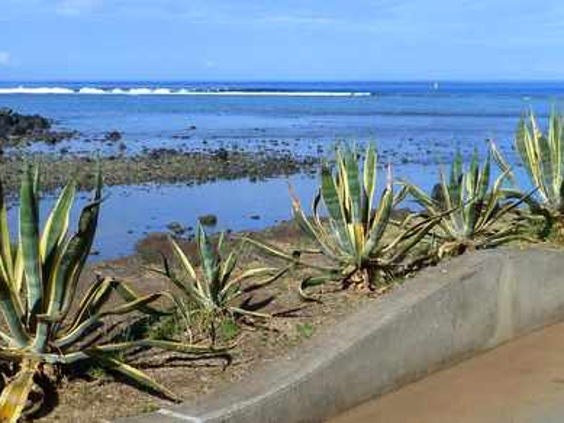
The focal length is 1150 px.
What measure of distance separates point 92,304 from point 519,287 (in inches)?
87.5

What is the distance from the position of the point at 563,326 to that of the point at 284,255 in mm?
1753

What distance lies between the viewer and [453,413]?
483cm

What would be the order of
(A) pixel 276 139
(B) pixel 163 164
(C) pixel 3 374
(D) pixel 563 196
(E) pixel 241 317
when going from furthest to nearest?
(A) pixel 276 139, (B) pixel 163 164, (D) pixel 563 196, (E) pixel 241 317, (C) pixel 3 374

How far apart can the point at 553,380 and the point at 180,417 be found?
6.55 ft

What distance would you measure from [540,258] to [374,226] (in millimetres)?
914

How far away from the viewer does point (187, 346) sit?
4746 millimetres

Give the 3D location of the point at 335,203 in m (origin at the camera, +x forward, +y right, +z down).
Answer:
(6.38, 0.30, -0.04)

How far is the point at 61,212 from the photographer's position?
466cm

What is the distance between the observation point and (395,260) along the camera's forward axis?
6625 mm

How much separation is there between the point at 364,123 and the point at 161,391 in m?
44.3

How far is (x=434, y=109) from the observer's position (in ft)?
212

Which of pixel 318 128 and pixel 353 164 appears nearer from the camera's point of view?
pixel 353 164

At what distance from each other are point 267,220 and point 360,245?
1003cm

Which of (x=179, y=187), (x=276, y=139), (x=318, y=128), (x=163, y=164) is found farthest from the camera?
(x=318, y=128)

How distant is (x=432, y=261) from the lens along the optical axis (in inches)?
272

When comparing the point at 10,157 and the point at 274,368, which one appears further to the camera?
the point at 10,157

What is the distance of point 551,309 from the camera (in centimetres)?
614

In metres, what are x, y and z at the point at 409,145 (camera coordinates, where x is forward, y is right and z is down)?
(33.34, 3.68, -1.90)

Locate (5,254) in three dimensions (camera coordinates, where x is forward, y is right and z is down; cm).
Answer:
(457, -110, 17)

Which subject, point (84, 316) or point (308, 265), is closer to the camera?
point (84, 316)

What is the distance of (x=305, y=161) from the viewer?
26987mm

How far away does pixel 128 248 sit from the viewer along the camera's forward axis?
13.4 meters
